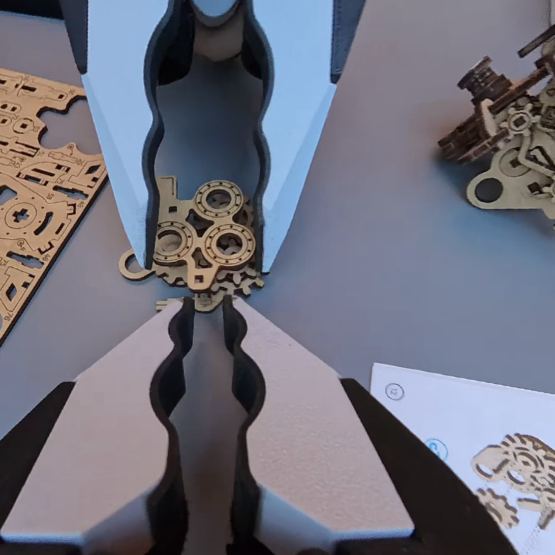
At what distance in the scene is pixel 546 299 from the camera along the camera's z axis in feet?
0.589

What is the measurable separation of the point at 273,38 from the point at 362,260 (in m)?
0.088

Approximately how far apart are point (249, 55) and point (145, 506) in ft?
0.609

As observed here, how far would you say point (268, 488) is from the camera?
0.218ft

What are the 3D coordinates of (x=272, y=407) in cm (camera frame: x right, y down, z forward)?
(-0.2, 2.8, 8.5)

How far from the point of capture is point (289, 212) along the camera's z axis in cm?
15.5

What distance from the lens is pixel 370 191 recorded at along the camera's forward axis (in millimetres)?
203

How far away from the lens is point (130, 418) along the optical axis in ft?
0.255

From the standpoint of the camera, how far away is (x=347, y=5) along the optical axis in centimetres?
14.4

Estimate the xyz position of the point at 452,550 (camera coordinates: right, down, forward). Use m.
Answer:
(0.026, 0.041, 0.061)

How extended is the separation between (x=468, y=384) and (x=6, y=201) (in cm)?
22.0

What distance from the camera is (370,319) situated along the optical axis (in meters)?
0.171

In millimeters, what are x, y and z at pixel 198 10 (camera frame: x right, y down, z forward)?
(-33, -99, 171)

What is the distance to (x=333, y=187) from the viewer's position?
204 mm

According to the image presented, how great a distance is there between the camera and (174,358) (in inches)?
3.88
